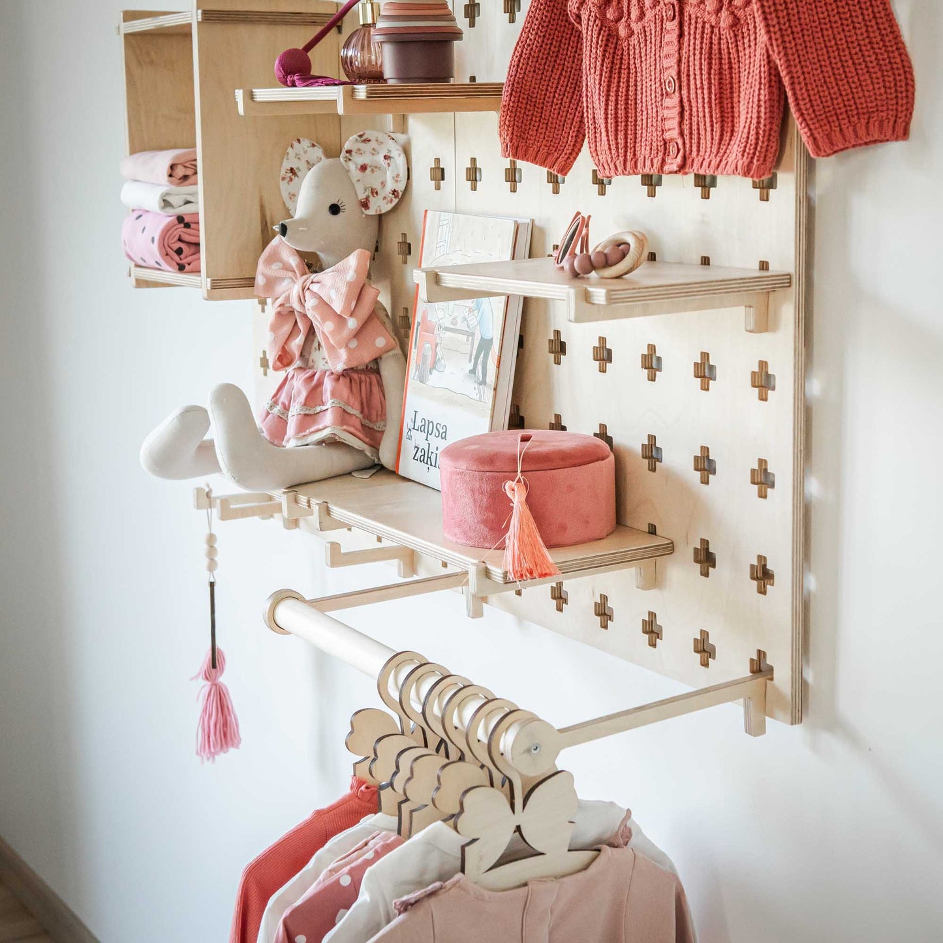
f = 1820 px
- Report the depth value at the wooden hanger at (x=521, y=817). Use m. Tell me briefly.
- Estimated at 1.28 metres.
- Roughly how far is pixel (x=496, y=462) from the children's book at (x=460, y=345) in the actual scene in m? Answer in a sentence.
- My estimate is 0.20 metres.
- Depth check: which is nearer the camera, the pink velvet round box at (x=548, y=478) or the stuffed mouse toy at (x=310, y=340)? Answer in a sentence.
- It's the pink velvet round box.
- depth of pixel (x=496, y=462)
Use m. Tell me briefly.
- Maybe 1.40 metres.
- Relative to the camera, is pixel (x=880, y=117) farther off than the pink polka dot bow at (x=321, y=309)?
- No
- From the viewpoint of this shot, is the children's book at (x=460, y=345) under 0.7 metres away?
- No
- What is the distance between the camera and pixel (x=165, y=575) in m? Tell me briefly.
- Depth: 2.35 metres.
